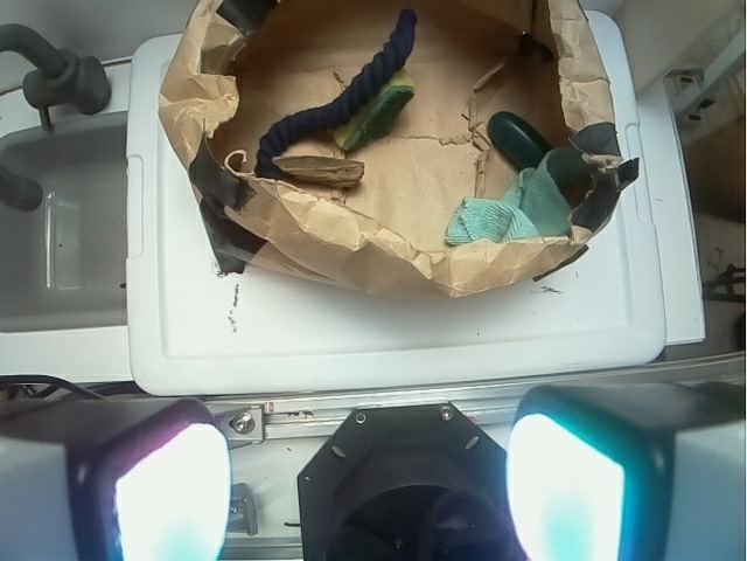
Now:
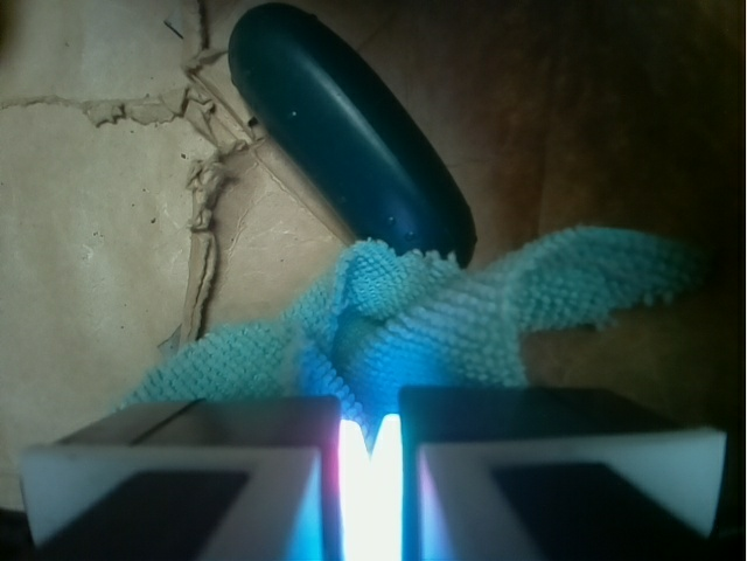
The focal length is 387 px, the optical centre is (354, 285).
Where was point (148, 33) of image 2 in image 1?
[457, 116]
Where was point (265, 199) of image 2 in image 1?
[497, 167]
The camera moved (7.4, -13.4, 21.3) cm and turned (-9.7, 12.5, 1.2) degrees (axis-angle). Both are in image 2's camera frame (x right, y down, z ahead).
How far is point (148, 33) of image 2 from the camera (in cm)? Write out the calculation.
Same point in image 1: (457, 116)
Lens distortion: too large to triangulate
Depth by eye ≈ 10.3 cm
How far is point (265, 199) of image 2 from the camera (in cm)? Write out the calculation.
Same point in image 1: (497, 167)
Lens distortion: small
With the camera's turn undone = (497, 167) rotated by (9.7, -12.5, -1.2) degrees = (410, 97)
Disparity in x = 410 − 265 = 145 px
Pixels from centre = 410 − 354 = 56 px
Depth = (focal length × move right − pixels from centre × move ahead) / disparity = (387 × 7.4 − 56 × 21.3) / 145 = (2863.8 − 1192.8) / 145 = 1671 / 145 = 11.5 cm
